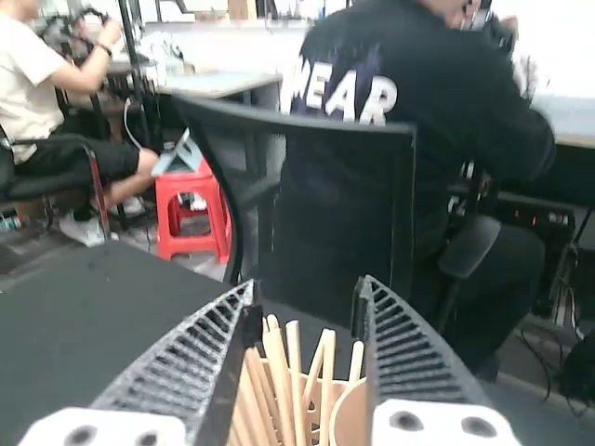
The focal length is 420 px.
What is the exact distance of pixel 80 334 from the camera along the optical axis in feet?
1.57

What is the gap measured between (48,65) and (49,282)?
3.931 ft

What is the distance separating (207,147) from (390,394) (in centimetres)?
68.2

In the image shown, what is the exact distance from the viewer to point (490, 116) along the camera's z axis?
0.64 metres

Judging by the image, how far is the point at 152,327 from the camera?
483 millimetres

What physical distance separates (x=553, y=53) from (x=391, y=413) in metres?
1.87

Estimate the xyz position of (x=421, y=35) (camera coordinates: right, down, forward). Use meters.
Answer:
(0.185, -0.260, 0.608)

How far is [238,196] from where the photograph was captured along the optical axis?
75.3 centimetres

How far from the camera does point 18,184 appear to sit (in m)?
1.53

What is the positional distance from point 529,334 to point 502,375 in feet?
0.70

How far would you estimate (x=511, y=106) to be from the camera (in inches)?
25.29

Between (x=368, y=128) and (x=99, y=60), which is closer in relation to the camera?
(x=368, y=128)

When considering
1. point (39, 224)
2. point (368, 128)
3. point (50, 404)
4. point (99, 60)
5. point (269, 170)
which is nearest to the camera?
point (50, 404)

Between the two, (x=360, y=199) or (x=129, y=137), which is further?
(x=129, y=137)

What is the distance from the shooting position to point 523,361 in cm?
124.0

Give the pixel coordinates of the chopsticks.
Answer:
[284, 376]

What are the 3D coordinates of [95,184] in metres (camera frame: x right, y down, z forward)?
(-0.763, -0.127, 1.641)

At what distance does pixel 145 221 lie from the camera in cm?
202.1
